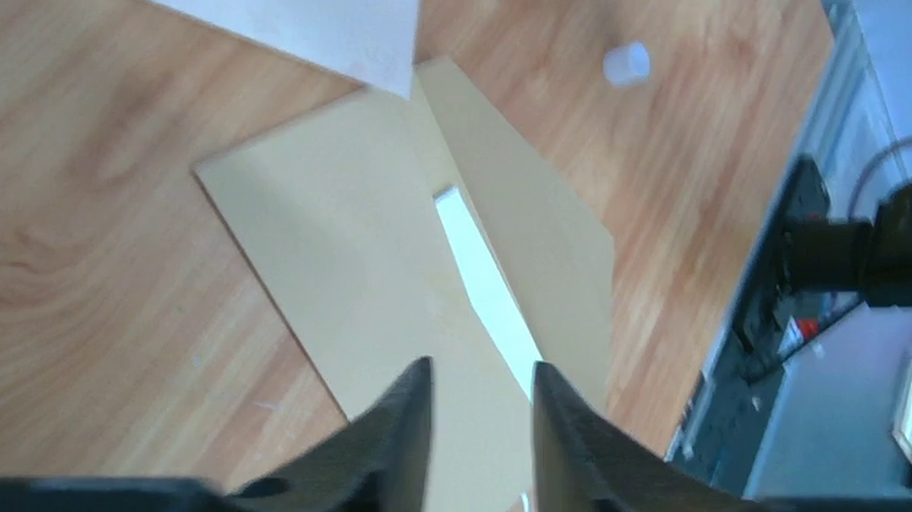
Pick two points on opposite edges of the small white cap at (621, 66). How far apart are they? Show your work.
True size ≈ 2.6 cm
Endpoints: (605, 72), (648, 58)
Apparent size = √((648 - 605)² + (72 - 58)²) = 45 px
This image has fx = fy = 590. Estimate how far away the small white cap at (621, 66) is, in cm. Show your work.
Distance from the camera = focal length × true size / apparent size = 590 × 2.6 / 45 = 34.1 cm
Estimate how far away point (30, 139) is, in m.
0.183
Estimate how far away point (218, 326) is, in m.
0.221
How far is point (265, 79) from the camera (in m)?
0.229
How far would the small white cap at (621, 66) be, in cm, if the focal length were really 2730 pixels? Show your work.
Distance from the camera = focal length × true size / apparent size = 2730 × 2.6 / 45 = 157.7 cm
